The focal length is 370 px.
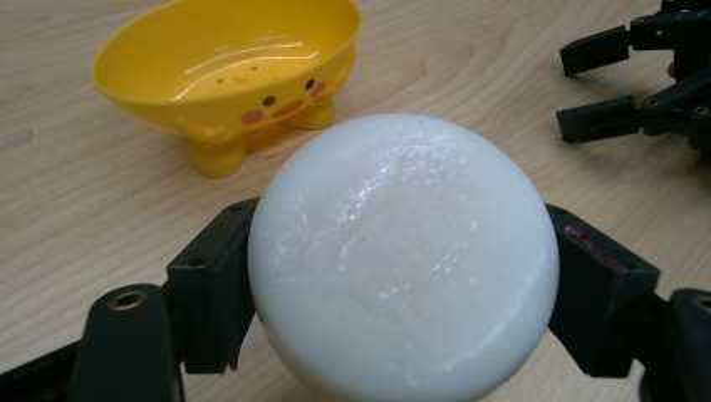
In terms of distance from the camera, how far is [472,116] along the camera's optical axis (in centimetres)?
23.8

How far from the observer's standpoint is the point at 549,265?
0.236 ft

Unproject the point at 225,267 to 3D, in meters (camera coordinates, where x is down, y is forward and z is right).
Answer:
(0.013, 0.070, -0.025)

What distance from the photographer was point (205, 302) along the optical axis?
67 millimetres

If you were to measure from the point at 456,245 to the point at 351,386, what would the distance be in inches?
1.27

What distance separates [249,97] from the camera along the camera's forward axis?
0.15 meters

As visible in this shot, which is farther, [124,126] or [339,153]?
[124,126]

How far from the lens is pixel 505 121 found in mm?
239

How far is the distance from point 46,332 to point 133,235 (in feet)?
0.16

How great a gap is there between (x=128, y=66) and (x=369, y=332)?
0.529 feet

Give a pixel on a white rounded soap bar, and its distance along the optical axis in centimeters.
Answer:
[403, 255], 7.0 centimeters

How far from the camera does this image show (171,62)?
17.8 cm

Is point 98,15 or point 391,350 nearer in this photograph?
point 391,350

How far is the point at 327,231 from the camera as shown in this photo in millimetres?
72

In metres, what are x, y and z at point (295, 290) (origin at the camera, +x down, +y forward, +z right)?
(0.017, 0.069, -0.011)

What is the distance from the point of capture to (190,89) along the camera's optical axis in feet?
0.61

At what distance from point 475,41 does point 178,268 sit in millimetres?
291

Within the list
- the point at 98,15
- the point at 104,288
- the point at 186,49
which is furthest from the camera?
the point at 98,15
